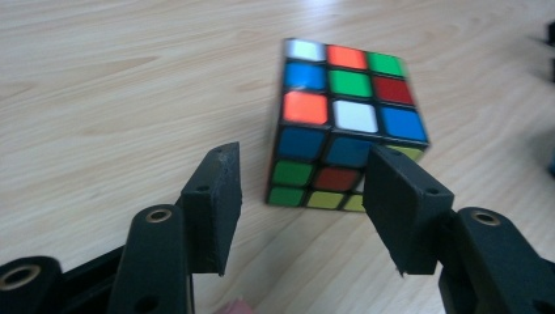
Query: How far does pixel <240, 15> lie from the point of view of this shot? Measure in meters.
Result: That's 0.249 meters.
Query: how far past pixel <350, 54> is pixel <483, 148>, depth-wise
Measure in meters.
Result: Pixel <483, 148> is farther by 0.053 meters.
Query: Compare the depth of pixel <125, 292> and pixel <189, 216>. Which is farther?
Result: Pixel <189, 216> is further.
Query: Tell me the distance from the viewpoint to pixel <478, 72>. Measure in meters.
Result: I'd say 0.248 meters.
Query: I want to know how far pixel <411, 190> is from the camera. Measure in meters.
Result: Approximately 0.074 meters.
